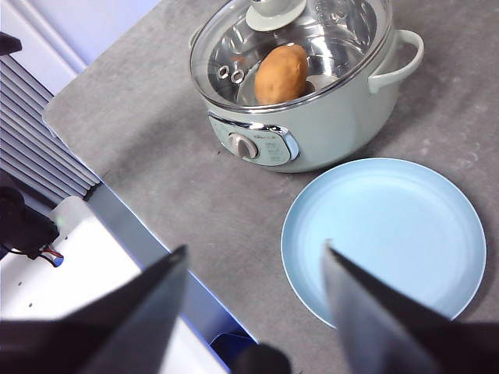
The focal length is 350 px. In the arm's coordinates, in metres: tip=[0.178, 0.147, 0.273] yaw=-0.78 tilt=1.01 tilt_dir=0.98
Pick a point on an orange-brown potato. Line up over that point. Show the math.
Orange-brown potato: pixel (281, 73)
Going straight down, the gripper lands at: (330, 365)
Offset right in the image ≈ -0.013 m
Offset up in the image ≈ 0.303 m
Image right, in the arm's axes = (cos(yaw), sin(yaw)) = (cos(-0.78), sin(-0.78)) = (0.711, -0.703)
Image up, in the arm's axes = (-sin(yaw), cos(yaw)) = (0.703, 0.711)
Move = offset right × image right + offset up × image up = -0.013 × (0.711, -0.703) + 0.303 × (0.703, 0.711) = (0.204, 0.225) m
Goal = tip + move = (0.178, 0.147) + (0.204, 0.225) = (0.382, 0.372) m
Length of the move = √(0.204² + 0.225²) = 0.304 m
Lined up already (within 0.02 m)? 0.304 ≥ 0.02, so no
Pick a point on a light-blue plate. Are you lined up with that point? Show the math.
Light-blue plate: pixel (386, 234)
Going straight down, the gripper lands at: (330, 365)
Offset right in the image ≈ 0.076 m
Offset up in the image ≈ 0.123 m
Image right, in the arm's axes = (cos(yaw), sin(yaw)) = (cos(-0.78), sin(-0.78)) = (0.711, -0.703)
Image up, in the arm's axes = (-sin(yaw), cos(yaw)) = (0.703, 0.711)
Move = offset right × image right + offset up × image up = 0.076 × (0.711, -0.703) + 0.123 × (0.703, 0.711) = (0.141, 0.034) m
Goal = tip + move = (0.178, 0.147) + (0.141, 0.034) = (0.319, 0.181) m
Length of the move = √(0.141² + 0.034²) = 0.145 m
Lined up (within 0.02 m)? 0.145 ≥ 0.02, so no
